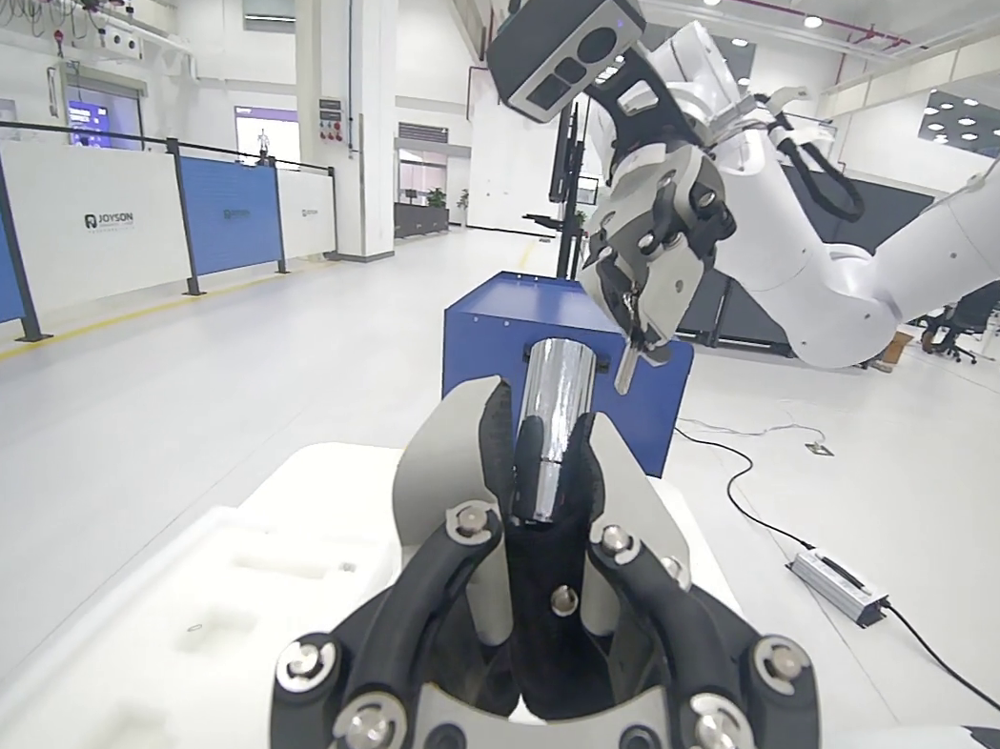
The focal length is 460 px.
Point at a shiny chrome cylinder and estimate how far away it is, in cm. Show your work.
Location: (561, 374)
Edge pixels: (540, 521), (566, 339)
Size in the image = √((566 − 540)² + (521 − 339)²) = 184 px
Physical size ≈ 4.8 cm
Depth = focal length × physical size / size in the image = 460 × 4.8 / 184 = 12.0 cm
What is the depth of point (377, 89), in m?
5.204
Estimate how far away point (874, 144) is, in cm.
644.2
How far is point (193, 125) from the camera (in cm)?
512.7
